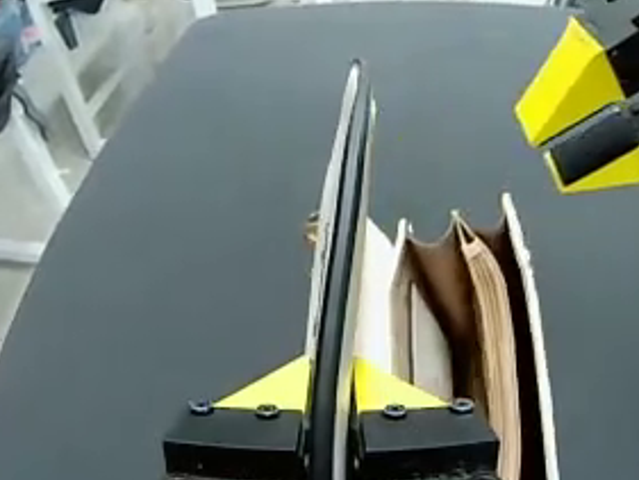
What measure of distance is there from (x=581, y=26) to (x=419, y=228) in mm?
259

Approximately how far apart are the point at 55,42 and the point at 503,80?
157.3 cm

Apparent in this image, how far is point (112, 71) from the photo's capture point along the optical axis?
2.401 metres

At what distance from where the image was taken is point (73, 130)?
204.9cm

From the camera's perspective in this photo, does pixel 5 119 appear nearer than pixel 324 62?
No

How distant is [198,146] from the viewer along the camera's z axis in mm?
494

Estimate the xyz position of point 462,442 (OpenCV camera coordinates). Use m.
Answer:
(0.025, 0.036, 0.077)

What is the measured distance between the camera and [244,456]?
0.256ft

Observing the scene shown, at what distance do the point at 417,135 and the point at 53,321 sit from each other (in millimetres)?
385

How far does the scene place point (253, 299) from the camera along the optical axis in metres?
0.358

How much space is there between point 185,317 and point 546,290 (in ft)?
0.892

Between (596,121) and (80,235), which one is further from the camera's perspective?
(80,235)

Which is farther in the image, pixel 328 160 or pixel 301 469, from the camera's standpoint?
pixel 328 160

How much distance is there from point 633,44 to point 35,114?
1244mm

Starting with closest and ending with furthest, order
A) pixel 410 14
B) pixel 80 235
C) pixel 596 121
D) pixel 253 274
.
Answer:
pixel 596 121 < pixel 253 274 < pixel 80 235 < pixel 410 14

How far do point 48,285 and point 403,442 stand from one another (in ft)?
1.303

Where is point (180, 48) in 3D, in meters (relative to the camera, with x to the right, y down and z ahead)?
(-0.215, -0.289, 0.675)

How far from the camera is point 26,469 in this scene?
10.58 inches

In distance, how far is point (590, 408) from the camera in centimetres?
26.7

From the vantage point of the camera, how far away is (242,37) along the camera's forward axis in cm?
67.3

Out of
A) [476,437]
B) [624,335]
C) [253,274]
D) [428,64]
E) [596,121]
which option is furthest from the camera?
[428,64]

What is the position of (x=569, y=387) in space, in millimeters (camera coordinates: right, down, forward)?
(165, 102, 280)

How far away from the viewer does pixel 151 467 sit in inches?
10.76
